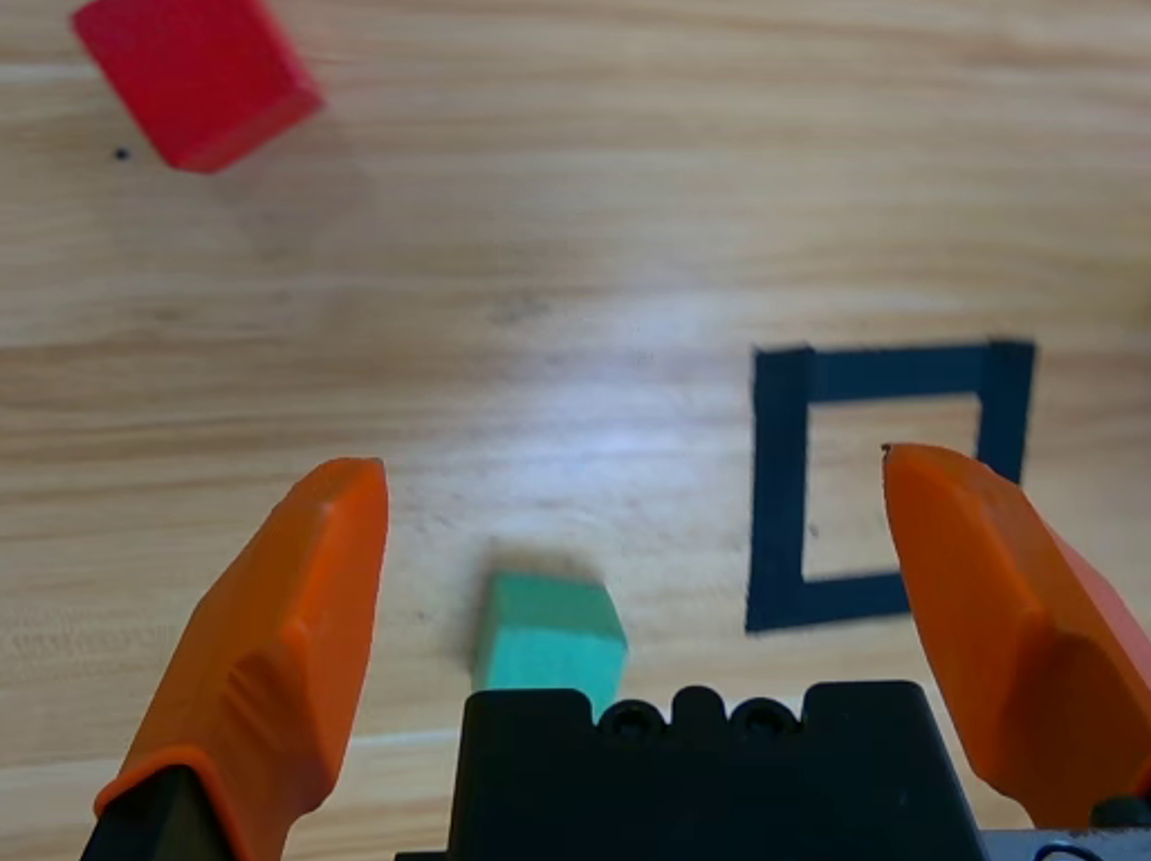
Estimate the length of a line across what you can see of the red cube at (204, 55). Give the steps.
Real size: about 4.1 cm
Edge pixels: (126, 106), (269, 14)
Size in the image = sqrt((269 - 126)^2 + (106 - 14)^2) = 170 px
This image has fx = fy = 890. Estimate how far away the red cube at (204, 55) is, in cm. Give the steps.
Distance from the camera = focal length * real size / size in the image = 890 * 4.1 / 170 = 21.5 cm
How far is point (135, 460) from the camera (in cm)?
27.2
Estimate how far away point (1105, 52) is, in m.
0.283
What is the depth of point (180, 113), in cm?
21.3
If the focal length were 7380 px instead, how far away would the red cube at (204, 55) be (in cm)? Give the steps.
Distance from the camera = focal length * real size / size in the image = 7380 * 4.1 / 170 = 178.0 cm
